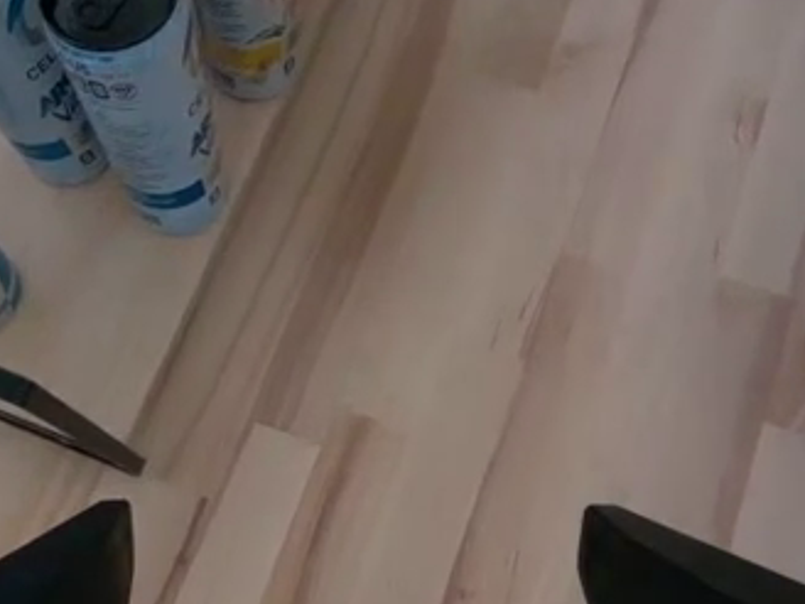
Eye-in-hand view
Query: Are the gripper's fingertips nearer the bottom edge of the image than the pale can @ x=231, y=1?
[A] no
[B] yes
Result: B
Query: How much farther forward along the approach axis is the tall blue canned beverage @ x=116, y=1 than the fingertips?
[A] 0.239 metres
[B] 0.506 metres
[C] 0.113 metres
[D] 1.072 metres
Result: A
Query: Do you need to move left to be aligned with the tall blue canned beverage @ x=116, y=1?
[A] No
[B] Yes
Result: B
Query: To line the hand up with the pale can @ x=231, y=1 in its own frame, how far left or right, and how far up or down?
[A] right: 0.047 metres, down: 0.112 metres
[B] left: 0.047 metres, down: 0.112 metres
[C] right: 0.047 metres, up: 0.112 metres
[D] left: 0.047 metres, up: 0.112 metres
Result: D
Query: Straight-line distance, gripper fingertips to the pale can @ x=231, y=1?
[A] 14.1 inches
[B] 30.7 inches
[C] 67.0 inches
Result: A
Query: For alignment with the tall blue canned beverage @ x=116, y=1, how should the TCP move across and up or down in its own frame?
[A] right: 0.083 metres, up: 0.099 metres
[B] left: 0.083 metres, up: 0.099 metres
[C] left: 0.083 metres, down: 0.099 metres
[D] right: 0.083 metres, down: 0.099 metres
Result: B
